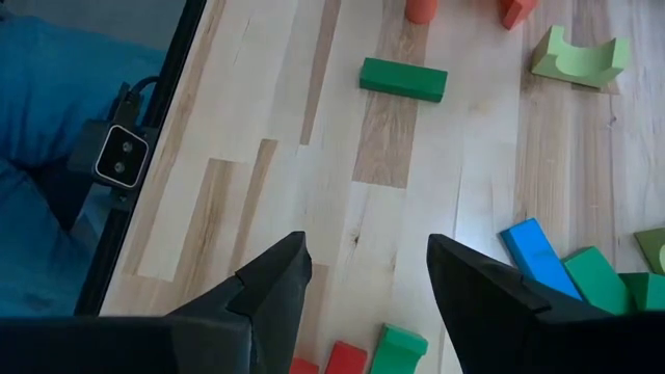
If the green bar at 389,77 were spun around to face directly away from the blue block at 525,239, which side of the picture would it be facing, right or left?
Left.
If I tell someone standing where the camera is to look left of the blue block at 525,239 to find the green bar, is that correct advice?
Yes.
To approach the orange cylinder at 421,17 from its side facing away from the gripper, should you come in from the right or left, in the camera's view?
Right.
